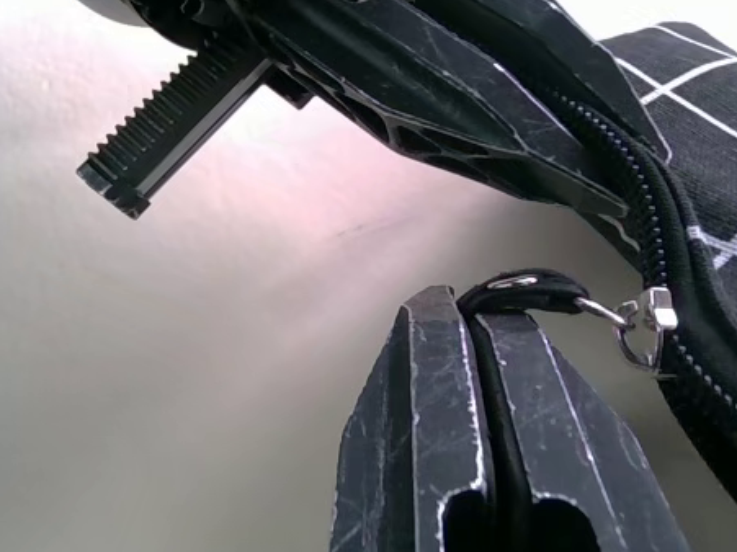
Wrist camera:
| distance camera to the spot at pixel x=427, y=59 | 98 mm |
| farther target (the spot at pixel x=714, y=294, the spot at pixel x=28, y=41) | the spot at pixel x=28, y=41 |
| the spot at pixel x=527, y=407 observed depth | 67 mm |
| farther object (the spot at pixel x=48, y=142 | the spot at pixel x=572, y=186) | the spot at pixel x=48, y=142 |
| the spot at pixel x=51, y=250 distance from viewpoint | 191 mm |
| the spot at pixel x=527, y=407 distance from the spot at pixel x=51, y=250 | 166 mm |
